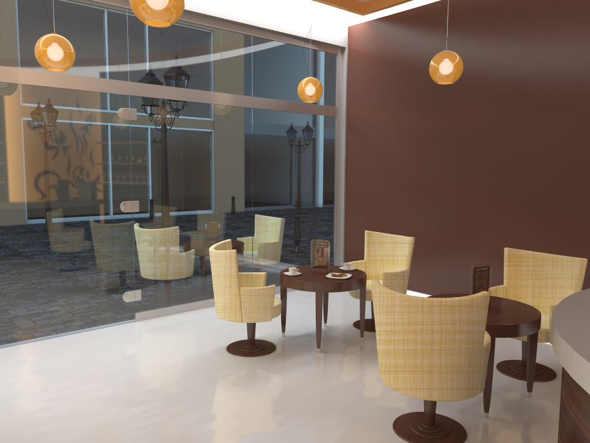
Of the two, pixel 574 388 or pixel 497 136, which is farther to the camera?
pixel 497 136

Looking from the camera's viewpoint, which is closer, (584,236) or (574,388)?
(574,388)

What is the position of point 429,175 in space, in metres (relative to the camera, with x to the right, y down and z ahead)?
(1.73, -0.59, 6.56)

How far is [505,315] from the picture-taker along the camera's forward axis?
12.1ft

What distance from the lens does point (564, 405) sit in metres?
2.04

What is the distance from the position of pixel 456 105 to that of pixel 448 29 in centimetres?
94

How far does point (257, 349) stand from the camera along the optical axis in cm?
485

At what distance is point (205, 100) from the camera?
240 inches

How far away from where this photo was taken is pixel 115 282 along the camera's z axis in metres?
5.57

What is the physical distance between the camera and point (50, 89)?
16.3ft

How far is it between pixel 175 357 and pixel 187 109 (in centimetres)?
287

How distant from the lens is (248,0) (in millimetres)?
6295

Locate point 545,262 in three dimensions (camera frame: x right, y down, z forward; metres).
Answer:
(2.24, 0.37, 4.57)

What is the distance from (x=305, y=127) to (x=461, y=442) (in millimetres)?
4888

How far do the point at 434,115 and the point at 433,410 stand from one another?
13.5 ft

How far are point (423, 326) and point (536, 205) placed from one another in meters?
3.17

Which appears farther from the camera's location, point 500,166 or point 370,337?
point 500,166

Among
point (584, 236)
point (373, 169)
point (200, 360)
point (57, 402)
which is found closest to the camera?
point (57, 402)

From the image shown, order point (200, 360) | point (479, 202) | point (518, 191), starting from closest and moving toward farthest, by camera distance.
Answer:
point (200, 360) → point (518, 191) → point (479, 202)

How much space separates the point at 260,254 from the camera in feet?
22.5

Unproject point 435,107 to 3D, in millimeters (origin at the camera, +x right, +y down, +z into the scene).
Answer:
(1768, -1434, 6438)

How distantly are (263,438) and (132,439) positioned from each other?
2.73ft

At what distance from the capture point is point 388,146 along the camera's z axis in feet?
23.1
